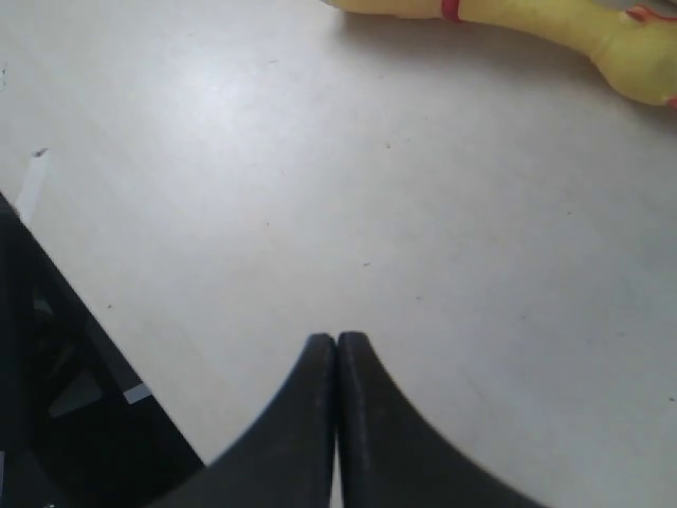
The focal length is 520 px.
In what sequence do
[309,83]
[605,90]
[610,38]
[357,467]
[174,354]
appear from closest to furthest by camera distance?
1. [357,467]
2. [610,38]
3. [605,90]
4. [174,354]
5. [309,83]

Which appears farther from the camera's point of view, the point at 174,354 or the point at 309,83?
the point at 309,83

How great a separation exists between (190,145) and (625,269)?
0.309 m

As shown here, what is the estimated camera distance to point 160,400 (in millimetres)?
357

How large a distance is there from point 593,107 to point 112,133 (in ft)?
1.177

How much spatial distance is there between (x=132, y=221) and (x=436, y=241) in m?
0.232

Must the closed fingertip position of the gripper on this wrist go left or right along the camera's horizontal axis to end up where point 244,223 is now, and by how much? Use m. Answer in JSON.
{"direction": "left", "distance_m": 0.065}

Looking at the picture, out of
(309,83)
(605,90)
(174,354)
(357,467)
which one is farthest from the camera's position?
(309,83)

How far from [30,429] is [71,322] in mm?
99

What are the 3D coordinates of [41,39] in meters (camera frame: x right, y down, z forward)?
(-0.273, -0.179, 0.488)

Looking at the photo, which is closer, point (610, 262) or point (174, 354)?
point (610, 262)

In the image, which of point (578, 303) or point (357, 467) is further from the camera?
point (578, 303)

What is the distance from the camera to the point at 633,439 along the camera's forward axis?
273 millimetres

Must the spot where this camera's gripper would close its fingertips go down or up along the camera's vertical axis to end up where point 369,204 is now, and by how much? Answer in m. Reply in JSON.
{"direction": "up", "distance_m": 0.050}

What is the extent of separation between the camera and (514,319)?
0.304m

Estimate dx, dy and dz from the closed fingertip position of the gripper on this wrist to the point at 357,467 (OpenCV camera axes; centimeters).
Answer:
(0.3, -0.1, -5.1)

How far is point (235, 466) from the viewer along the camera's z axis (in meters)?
0.068

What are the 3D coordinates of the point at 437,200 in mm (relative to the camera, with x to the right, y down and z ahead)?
(65, -21, 337)

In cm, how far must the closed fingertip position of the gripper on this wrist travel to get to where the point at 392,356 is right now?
20.6

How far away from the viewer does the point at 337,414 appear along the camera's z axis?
0.320ft

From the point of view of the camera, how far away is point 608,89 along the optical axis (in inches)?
12.75

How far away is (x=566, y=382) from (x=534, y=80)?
0.187 m

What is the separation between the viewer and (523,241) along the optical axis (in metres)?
0.314

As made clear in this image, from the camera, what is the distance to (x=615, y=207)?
30.5cm

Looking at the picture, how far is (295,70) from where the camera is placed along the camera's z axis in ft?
1.299

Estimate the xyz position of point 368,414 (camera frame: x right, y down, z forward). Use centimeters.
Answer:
(0.5, 2.8, 8.1)

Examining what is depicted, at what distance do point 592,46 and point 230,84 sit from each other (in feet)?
0.837
